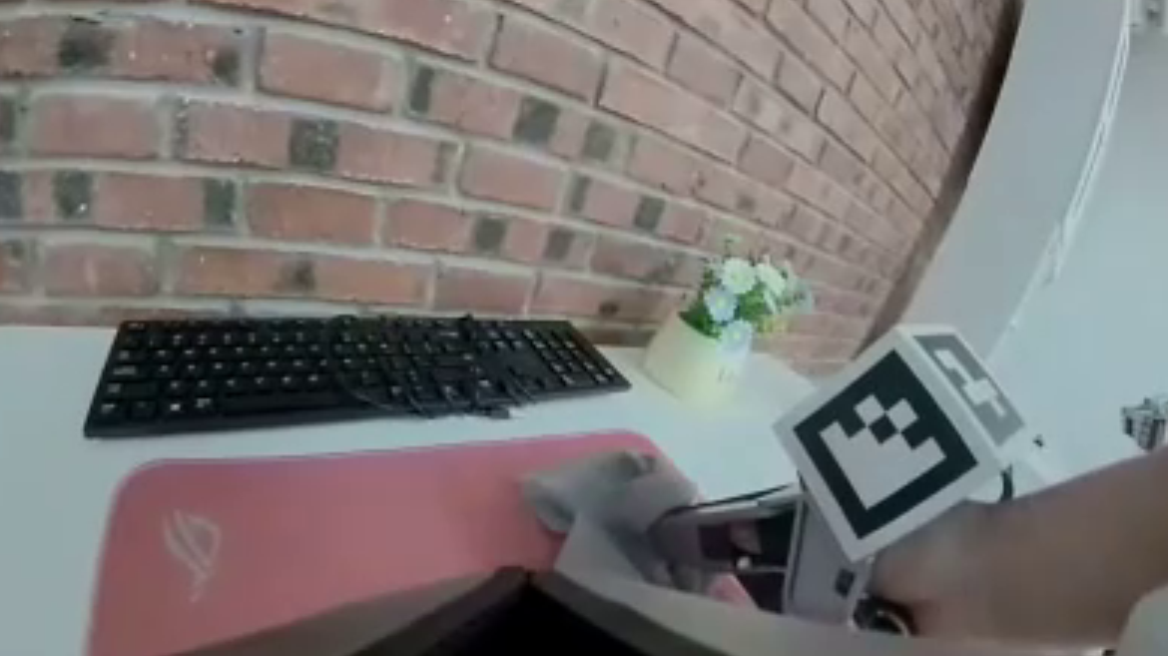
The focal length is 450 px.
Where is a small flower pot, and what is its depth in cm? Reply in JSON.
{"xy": [699, 369], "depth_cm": 48.1}
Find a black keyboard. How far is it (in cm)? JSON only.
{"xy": [175, 375], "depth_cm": 26.3}
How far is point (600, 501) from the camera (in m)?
0.274
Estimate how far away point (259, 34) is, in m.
0.263
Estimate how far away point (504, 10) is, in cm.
32.9
